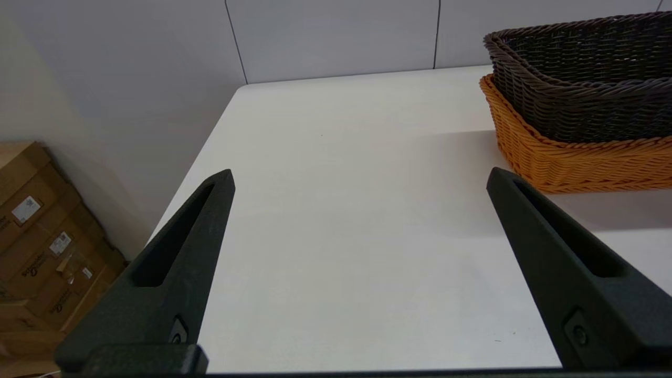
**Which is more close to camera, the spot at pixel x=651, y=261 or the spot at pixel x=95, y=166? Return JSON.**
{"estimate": "spot at pixel x=651, y=261"}

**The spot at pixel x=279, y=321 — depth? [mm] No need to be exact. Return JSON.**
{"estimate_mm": 306}

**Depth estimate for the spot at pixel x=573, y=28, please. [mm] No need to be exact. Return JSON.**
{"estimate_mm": 430}

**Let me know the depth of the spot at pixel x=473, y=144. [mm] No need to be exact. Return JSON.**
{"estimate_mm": 495}

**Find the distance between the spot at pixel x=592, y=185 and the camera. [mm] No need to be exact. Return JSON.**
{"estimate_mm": 380}

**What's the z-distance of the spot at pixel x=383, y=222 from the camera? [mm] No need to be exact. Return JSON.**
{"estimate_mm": 389}

